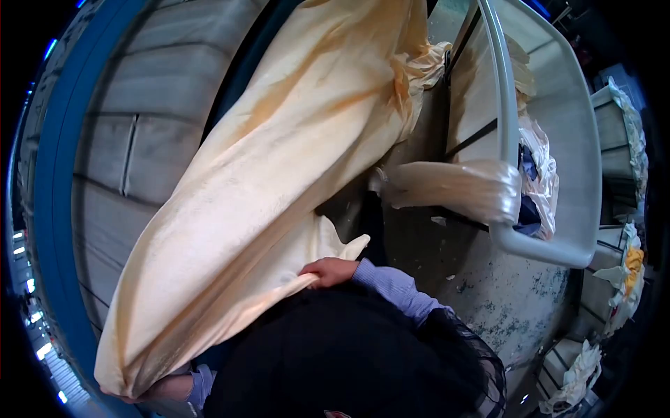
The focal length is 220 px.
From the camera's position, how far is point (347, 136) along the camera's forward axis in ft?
1.78

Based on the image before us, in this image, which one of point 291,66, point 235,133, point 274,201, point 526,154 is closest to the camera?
point 274,201

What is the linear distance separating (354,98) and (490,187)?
1.615 feet

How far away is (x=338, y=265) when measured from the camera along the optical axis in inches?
16.19

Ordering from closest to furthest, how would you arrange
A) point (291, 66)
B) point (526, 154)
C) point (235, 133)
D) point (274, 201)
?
point (274, 201), point (235, 133), point (291, 66), point (526, 154)

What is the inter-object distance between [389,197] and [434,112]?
580 mm

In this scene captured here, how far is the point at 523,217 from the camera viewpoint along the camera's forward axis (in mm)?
659

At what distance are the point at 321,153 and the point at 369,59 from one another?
1.897 feet

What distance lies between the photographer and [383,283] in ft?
1.23

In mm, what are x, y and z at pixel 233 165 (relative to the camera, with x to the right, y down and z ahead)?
(-167, -81, 311)

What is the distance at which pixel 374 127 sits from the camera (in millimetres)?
988

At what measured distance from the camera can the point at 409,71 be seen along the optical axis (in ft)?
3.58

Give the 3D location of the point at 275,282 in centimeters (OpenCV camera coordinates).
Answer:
(-12.8, 14.4, 42.6)

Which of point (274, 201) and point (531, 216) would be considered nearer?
point (274, 201)

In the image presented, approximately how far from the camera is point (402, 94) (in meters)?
1.07

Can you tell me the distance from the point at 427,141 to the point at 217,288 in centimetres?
116.8

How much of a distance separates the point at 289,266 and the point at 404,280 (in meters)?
0.27

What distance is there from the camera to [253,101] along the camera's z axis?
15.94 inches

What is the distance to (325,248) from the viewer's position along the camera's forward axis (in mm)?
592

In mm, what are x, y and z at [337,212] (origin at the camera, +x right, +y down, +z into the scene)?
(4, -13, 1224)

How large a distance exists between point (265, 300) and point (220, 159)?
27.3 centimetres

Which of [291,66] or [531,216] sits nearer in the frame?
[291,66]
